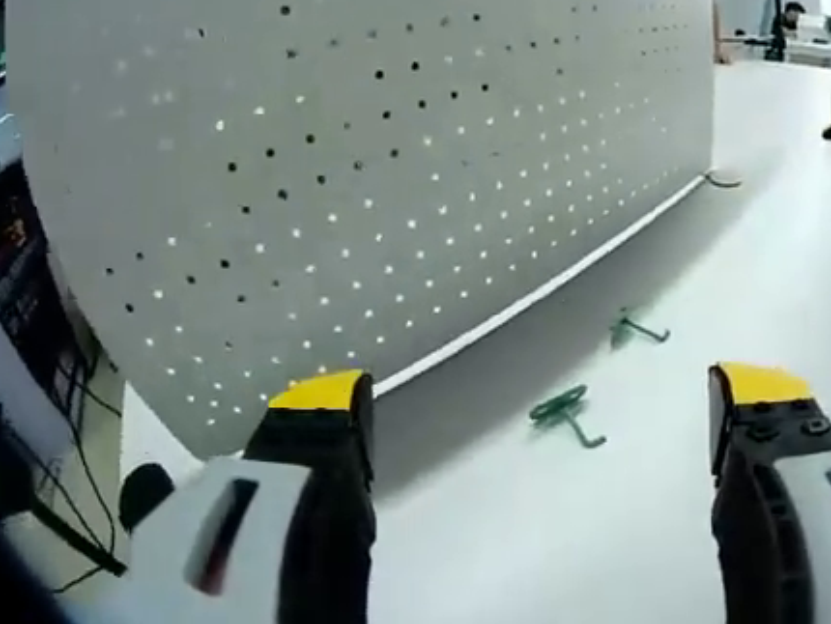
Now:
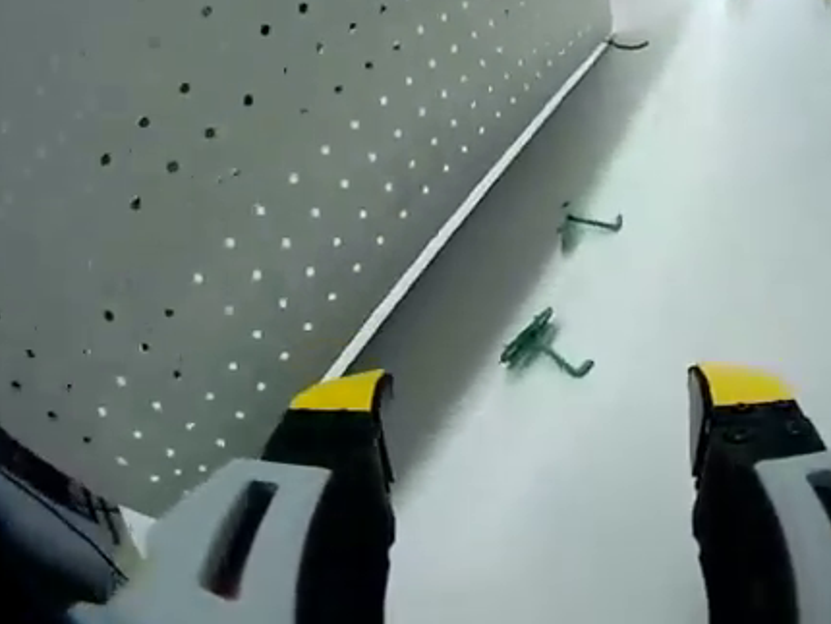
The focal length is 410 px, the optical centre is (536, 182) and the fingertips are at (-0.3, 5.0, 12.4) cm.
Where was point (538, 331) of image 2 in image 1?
[568, 403]
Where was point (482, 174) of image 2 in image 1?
[559, 270]
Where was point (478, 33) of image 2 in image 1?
[589, 148]
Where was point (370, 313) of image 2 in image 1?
[427, 353]
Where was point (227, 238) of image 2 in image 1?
[344, 249]
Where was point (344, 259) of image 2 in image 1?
[430, 299]
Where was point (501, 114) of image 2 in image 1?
[593, 222]
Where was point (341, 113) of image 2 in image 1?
[462, 184]
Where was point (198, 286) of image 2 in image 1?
[306, 274]
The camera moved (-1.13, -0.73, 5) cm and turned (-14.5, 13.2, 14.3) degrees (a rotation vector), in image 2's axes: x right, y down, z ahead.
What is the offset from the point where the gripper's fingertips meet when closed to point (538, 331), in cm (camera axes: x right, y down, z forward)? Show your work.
Match in image 1: (568, 403)
Lens distortion: too large to triangulate
Depth ≈ 23.4 cm
Right of the camera ≈ 0.1 cm
Down from the camera ≈ 8.9 cm
Offset = (right, down, depth) - fingertips = (0.1, 8.9, 23.4) - (-0.3, 5.0, 12.4) = (0.4, 3.9, 11.0) cm
Between the fingers? no
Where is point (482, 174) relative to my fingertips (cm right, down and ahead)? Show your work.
Match in image 1: (559, 270)
Lens distortion: small
Without the rotation = (559, 270) rotated by (14.5, -13.2, -14.3) degrees = (473, 169)
Parallax in x = 473 - 482 = -9 px, too small to triangulate
Depth ≈ 35.1 cm
Right of the camera = (x - centre x) · depth / focal length = (482 - 536) · 35.1 / 410 = -4.6 cm
Down from the camera = (y - centre y) · depth / focal length = (174 - 182) · 35.1 / 410 = -0.7 cm
Offset = (right, down, depth) - fingertips = (-4.6, -0.7, 35.1) - (-0.3, 5.0, 12.4) = (-4.3, -5.7, 22.7) cm
Between the fingers? no
